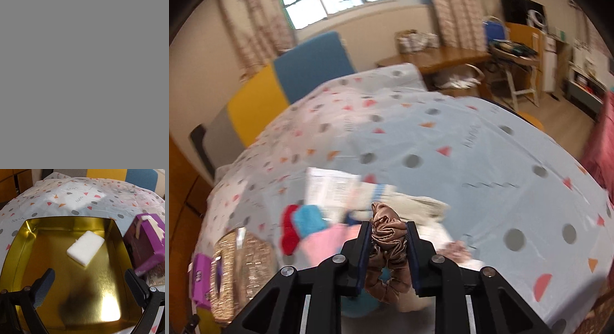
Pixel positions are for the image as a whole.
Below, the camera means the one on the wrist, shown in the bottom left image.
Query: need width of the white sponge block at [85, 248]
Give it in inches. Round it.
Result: Looks like 2 inches.
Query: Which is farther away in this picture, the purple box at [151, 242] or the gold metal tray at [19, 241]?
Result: It's the gold metal tray.
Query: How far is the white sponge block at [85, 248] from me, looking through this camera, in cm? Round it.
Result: I'd say 23 centimeters.
